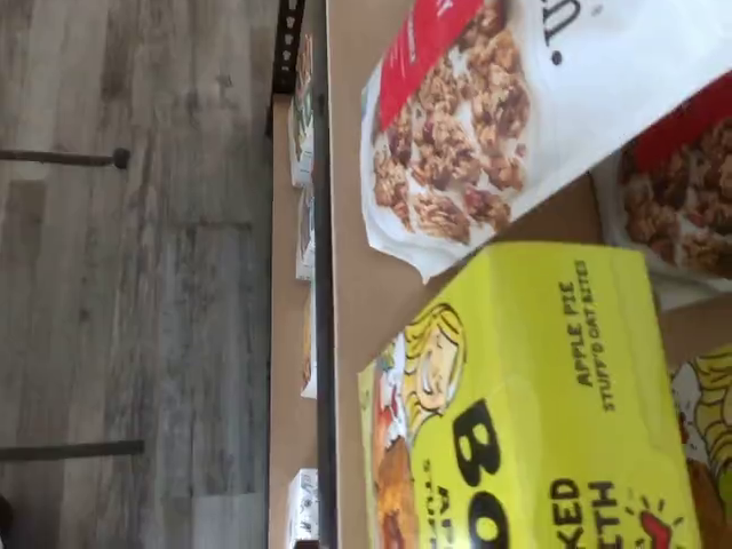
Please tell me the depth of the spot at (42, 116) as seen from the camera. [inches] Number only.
45.2
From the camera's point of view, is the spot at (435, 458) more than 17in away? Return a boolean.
false
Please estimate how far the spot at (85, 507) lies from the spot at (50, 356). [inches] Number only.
8.7
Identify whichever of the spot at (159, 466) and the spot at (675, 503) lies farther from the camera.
spot at (159, 466)
